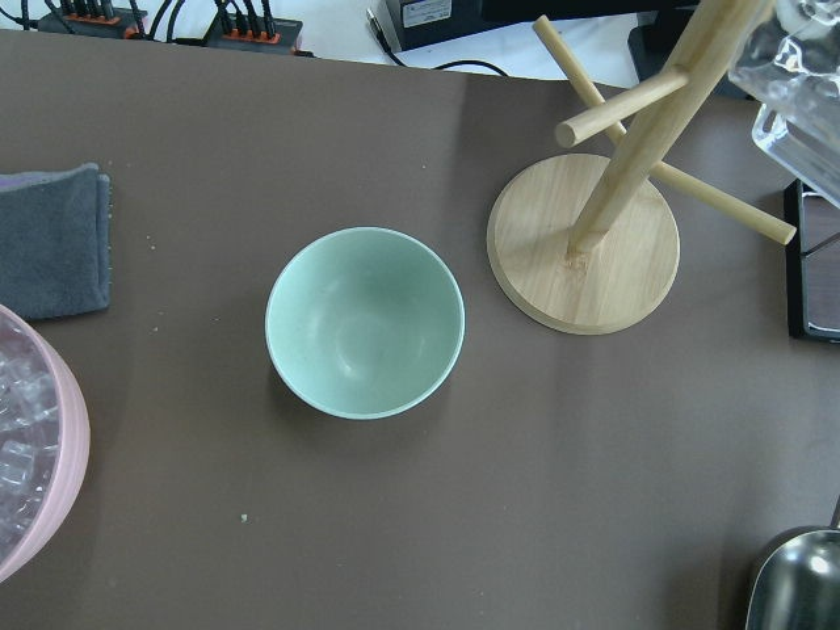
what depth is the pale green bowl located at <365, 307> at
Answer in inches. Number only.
17.9
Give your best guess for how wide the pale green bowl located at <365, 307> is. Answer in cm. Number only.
13.3
